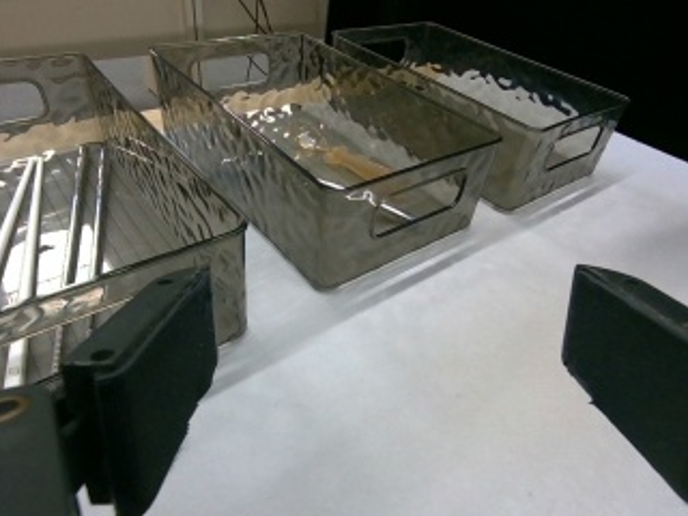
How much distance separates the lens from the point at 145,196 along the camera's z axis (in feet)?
1.129

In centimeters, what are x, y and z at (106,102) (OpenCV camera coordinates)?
(-17.7, -11.6, 35.0)

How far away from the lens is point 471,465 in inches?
8.57

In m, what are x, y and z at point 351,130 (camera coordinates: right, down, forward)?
(0.008, -0.125, 0.455)

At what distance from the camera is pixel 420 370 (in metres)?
0.258

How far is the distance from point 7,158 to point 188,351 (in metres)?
0.384

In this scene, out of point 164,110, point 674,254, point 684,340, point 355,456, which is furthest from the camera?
point 164,110

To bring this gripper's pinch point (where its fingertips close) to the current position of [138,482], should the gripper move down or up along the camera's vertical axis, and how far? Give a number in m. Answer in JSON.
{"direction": "down", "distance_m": 0.026}

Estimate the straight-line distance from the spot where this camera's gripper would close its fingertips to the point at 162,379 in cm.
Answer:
5.7

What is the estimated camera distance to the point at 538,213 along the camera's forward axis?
1.296 feet

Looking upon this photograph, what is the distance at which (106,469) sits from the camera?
0.068m

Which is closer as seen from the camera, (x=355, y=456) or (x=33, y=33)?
(x=355, y=456)

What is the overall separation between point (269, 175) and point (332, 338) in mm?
108

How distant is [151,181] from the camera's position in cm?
32.0

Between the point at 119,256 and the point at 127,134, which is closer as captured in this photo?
the point at 119,256

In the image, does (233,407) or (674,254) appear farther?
(674,254)

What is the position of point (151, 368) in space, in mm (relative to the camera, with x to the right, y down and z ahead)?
(-30, 17, 72)

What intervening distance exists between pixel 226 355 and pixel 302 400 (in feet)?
0.162

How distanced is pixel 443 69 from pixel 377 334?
41.6cm

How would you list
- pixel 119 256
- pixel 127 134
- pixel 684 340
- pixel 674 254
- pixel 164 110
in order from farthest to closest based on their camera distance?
pixel 164 110 → pixel 674 254 → pixel 127 134 → pixel 119 256 → pixel 684 340

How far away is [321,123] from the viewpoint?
0.482 metres

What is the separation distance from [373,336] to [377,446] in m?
0.068

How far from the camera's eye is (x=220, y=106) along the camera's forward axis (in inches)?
12.33

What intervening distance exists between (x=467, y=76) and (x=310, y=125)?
0.678 feet

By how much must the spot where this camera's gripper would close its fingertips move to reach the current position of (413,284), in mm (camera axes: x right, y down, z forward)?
(34, 10, 197)

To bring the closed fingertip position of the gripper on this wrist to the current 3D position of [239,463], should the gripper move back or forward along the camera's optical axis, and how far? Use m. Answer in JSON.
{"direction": "forward", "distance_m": 0.096}

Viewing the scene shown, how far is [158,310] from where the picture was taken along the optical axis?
8.0 cm
